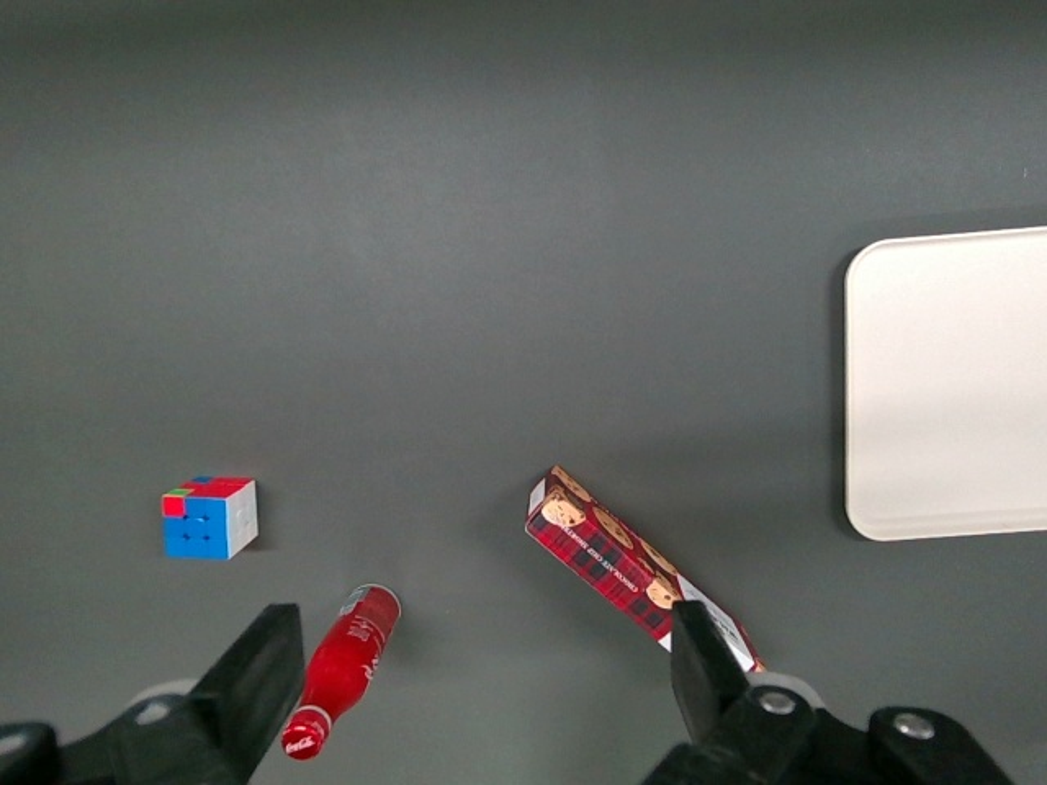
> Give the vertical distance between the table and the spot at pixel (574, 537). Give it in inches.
3
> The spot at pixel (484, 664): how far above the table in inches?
0
